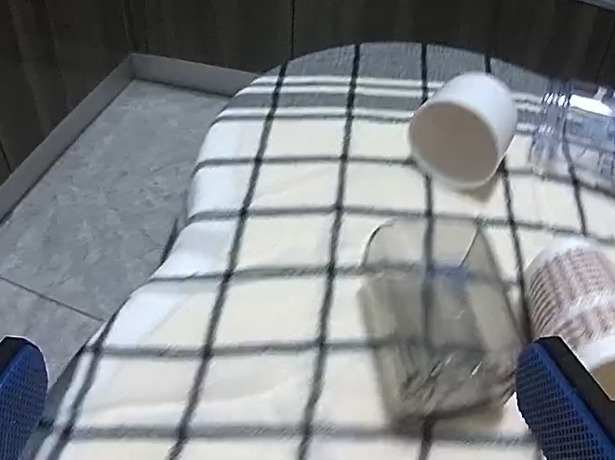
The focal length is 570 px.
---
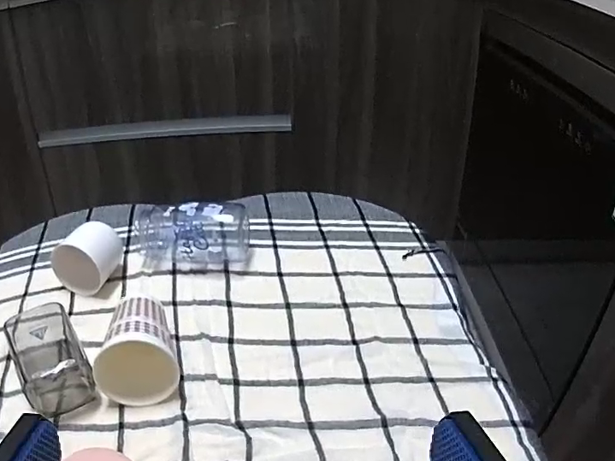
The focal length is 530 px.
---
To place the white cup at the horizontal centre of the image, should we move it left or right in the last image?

right

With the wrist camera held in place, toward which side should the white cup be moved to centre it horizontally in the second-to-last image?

left

